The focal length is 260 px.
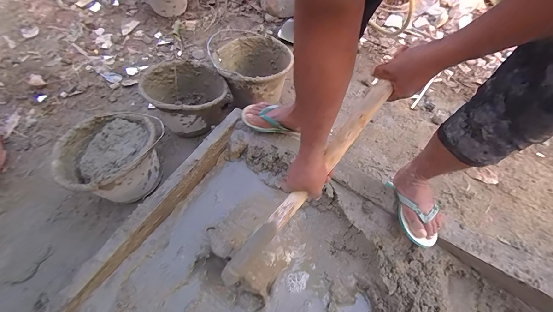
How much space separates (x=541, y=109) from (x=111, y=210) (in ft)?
3.698

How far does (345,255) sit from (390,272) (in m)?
0.125

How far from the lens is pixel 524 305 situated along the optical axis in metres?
0.737

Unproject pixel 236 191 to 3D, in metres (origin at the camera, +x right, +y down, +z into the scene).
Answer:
(-0.137, 0.123, 0.889)

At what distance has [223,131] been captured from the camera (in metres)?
0.903

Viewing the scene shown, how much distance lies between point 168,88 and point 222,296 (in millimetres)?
789

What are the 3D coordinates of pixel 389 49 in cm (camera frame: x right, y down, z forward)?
(57.7, -54.4, 132.2)

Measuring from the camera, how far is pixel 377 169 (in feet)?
3.217

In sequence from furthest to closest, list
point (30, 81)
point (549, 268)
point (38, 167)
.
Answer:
1. point (30, 81)
2. point (38, 167)
3. point (549, 268)

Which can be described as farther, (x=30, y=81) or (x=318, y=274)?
(x=30, y=81)

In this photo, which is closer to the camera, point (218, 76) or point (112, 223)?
point (112, 223)

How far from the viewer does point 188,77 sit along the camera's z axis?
104.0cm

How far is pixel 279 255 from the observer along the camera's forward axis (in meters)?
0.777

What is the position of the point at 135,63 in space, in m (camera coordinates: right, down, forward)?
(-0.698, -0.455, 1.277)

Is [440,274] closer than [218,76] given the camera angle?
Yes

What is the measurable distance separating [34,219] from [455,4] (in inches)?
85.54

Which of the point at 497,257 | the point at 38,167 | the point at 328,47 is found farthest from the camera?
the point at 38,167

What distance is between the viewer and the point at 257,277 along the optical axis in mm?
689

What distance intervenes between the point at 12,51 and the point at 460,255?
6.907 ft

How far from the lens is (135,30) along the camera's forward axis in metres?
1.408

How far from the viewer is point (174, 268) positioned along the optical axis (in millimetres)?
765

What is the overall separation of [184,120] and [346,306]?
31.67 inches

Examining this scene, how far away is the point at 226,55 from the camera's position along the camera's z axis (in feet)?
3.472
